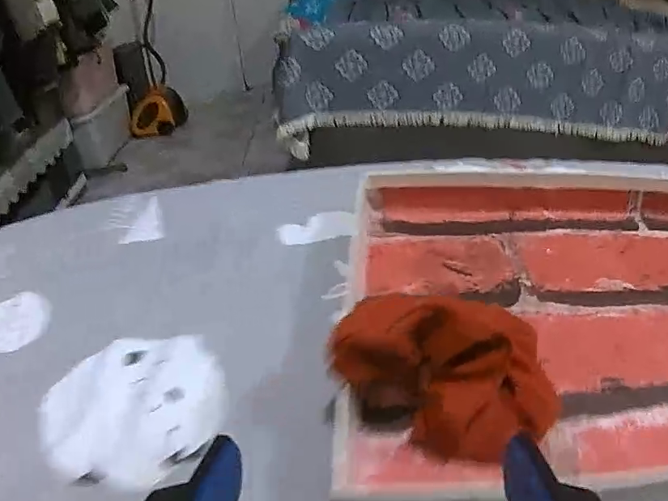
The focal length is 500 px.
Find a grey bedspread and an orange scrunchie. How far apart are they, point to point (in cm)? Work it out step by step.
Grey bedspread: at (397, 53), depth ≈ 119.4 cm
Orange scrunchie: at (470, 359), depth ≈ 18.2 cm
Gap across the image ≈ 69.5 cm
Depth gap = 119.4 - 18.2 = 101.2 cm
Distance = sqrt(gap across the image^2 + depth gap^2) = sqrt(69.5^2 + 101.2^2) = 122.8 cm
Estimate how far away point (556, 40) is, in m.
1.185
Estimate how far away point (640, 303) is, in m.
0.269
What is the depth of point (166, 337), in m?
0.269
